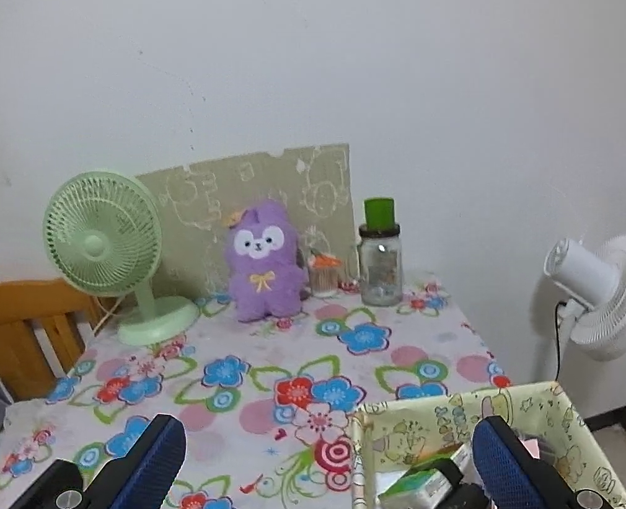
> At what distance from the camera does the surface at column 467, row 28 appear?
0.632 m
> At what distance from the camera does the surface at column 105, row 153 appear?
0.697 m
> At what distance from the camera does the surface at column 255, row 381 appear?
0.498 m
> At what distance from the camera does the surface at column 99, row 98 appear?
0.658 m
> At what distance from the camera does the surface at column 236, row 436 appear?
0.400 m
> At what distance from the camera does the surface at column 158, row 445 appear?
0.086 m
